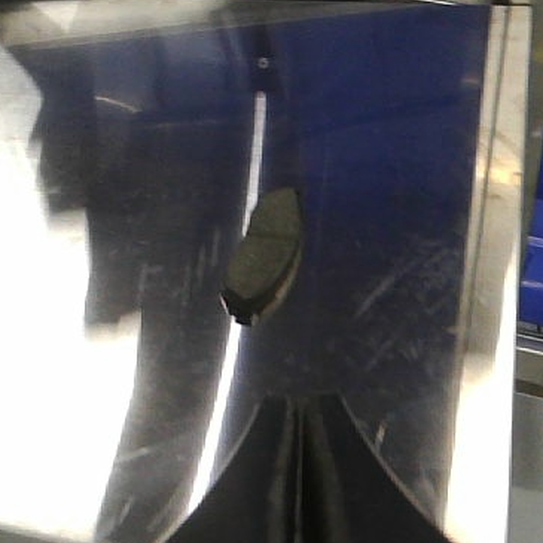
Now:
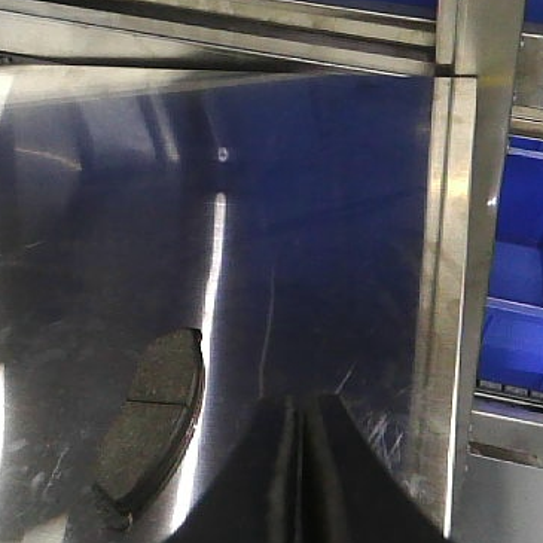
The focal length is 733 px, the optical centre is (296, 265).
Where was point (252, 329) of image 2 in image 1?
[341, 192]
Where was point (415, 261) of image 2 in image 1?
[479, 144]
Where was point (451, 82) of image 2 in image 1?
[507, 9]
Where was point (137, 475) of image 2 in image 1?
[259, 283]
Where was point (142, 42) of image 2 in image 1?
out of view
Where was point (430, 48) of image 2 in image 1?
out of view
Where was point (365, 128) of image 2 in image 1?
[430, 46]
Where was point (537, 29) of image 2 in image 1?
out of view
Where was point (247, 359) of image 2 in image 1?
[339, 213]
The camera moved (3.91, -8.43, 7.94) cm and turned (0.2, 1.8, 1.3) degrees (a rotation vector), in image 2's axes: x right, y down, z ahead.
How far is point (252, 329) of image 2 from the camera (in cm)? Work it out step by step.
In image 1: (341, 192)
Lens distortion: small
Corrected for the turn = (341, 192) rotated by (-0.2, -1.8, -1.3) degrees = (316, 194)
Shift in y = 194 - 329 = -135 px
Pixels from centre = 194 - 265 = -71 px
Depth = (focal length * move down - pixels from centre * move ahead) / shift = (733 * (-8.43) - (-71) * 7.94) / (-135) = (-6179.19 - (-563.74)) / (-135) = -5615.45 / (-135) = 41.6 cm
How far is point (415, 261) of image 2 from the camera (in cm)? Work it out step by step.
In image 1: (479, 144)
Lens distortion: small
Corrected for the turn = (479, 144) rotated by (-0.2, -1.8, -1.3) degrees = (452, 144)
Shift in y = 144 - 261 = -117 px
Pixels from centre = 144 - 265 = -121 px
Depth = (focal length * move down - pixels from centre * move ahead) / shift = (733 * (-8.43) - (-121) * 7.94) / (-117) = (-6179.19 - (-960.74)) / (-117) = -5218.45 / (-117) = 44.6 cm
